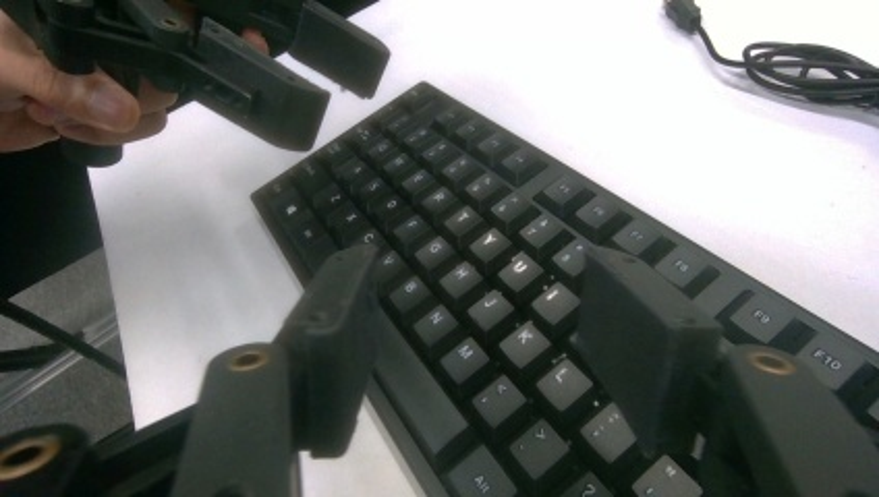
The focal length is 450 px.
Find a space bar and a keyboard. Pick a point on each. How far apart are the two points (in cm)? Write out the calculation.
Space bar: at (440, 429), depth ≈ 14.6 cm
Keyboard: at (484, 220), depth ≈ 19.5 cm
Offset in the image plane ≈ 7.3 cm
Depth offset = 19.5 − 14.6 = 4.9 cm
Straight-line distance = √(offset in the image plane² + depth offset²) = √(7.3² + 4.9²) = 8.8 cm
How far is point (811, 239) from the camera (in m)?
0.175
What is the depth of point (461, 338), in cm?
16.6
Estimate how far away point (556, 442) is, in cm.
13.4
